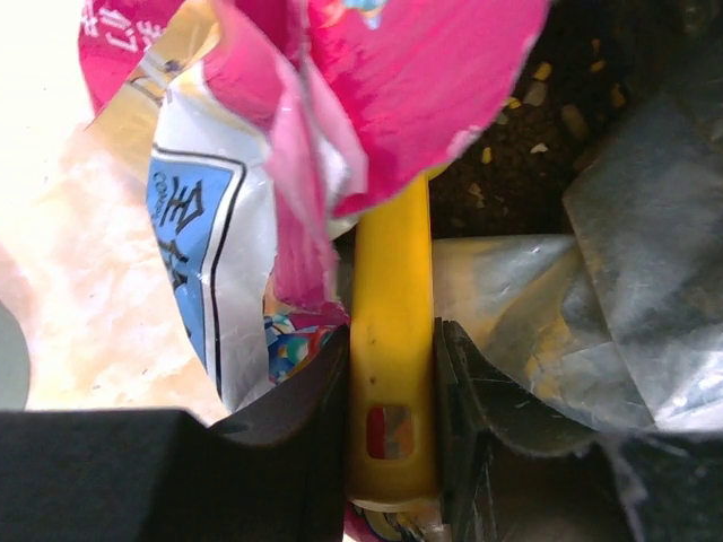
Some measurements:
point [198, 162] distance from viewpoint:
120 mm.
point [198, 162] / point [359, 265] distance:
47 mm.
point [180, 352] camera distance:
266 mm.
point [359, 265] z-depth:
129 mm.
